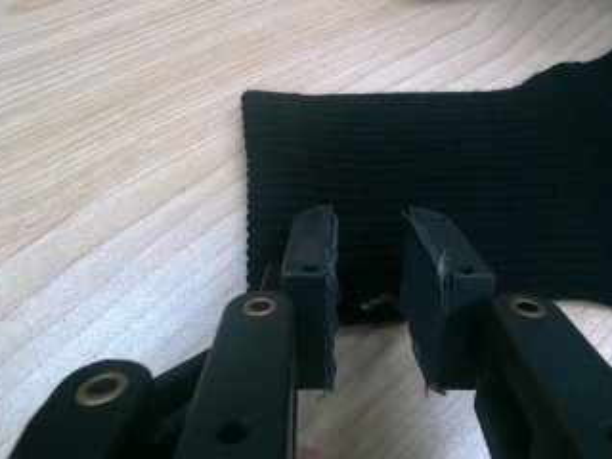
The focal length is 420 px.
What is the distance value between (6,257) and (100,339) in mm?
38

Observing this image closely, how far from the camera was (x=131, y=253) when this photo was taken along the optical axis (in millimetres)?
119

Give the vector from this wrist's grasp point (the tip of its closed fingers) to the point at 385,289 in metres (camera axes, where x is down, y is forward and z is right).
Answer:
(0.007, -0.016, 0.002)

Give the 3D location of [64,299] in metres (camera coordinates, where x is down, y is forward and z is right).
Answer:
(0.019, 0.113, -0.064)

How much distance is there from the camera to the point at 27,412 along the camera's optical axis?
102mm

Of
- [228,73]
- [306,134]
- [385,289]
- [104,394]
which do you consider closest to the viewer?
[104,394]

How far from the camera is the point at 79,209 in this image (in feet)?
0.410

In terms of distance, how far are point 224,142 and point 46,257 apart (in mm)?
60

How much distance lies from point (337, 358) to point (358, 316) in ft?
0.047

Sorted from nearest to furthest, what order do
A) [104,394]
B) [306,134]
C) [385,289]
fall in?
[104,394] → [385,289] → [306,134]

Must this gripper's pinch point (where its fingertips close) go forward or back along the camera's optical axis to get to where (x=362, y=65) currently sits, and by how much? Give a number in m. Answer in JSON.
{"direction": "forward", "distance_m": 0.035}

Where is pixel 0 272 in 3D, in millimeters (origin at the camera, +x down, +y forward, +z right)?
(12, 117, -82)

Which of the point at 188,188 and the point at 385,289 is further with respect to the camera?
the point at 188,188

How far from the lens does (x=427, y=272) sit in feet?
0.253

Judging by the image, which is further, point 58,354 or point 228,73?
point 228,73

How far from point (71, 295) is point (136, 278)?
0.017 meters

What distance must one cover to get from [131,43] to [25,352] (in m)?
0.109

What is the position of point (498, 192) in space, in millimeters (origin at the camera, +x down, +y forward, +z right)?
(-11, 123, 59)

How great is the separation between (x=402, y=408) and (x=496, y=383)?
4.0 centimetres

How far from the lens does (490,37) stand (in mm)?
154

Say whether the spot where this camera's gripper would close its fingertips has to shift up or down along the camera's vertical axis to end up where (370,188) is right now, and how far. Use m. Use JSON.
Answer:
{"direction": "up", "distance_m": 0.019}

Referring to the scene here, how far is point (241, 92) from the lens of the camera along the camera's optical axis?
14.3 cm

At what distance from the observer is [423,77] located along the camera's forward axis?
0.146 m

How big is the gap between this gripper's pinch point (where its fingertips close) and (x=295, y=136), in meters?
0.039

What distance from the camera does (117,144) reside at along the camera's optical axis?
13.5 centimetres

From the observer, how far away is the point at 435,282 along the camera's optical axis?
0.241 ft

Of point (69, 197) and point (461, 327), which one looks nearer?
point (461, 327)
